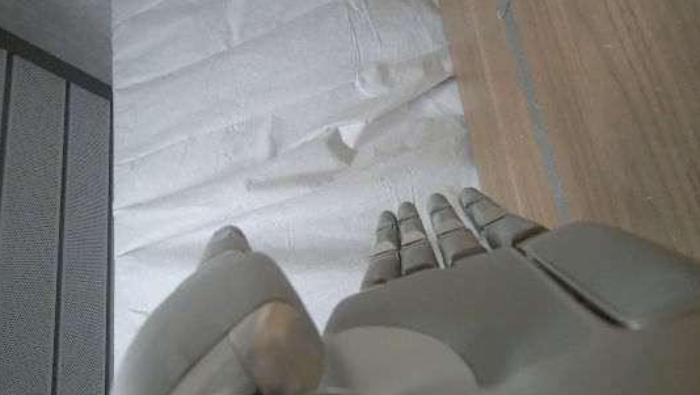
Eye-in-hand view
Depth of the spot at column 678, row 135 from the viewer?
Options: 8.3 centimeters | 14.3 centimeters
14.3 centimeters
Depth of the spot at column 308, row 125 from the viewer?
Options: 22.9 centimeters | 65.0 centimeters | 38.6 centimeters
65.0 centimeters
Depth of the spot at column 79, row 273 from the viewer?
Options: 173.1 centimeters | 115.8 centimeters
115.8 centimeters
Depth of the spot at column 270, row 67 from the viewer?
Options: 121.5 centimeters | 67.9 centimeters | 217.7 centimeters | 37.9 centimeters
67.9 centimeters
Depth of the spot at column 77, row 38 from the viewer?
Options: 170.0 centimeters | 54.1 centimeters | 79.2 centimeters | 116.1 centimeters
116.1 centimeters
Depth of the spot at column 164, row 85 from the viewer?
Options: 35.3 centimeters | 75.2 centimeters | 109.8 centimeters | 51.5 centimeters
75.2 centimeters
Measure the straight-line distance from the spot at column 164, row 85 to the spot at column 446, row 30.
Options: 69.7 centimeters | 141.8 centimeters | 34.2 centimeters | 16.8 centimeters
69.7 centimeters
